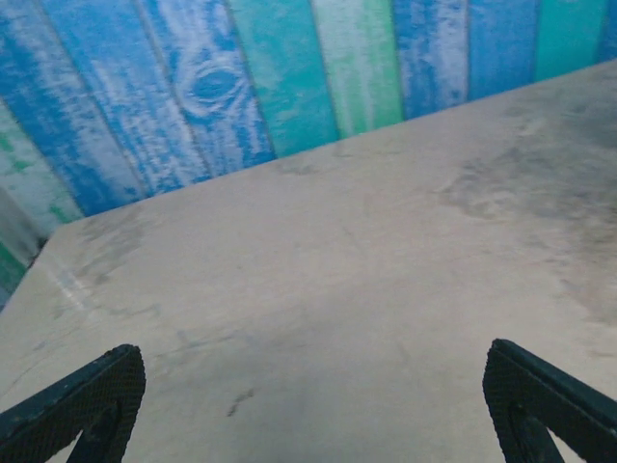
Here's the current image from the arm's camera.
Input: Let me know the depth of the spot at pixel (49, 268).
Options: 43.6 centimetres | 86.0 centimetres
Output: 43.6 centimetres
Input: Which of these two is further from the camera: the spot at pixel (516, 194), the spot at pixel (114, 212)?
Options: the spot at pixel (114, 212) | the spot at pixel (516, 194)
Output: the spot at pixel (114, 212)
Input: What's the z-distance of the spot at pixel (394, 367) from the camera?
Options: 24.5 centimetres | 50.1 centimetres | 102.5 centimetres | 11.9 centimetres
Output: 24.5 centimetres
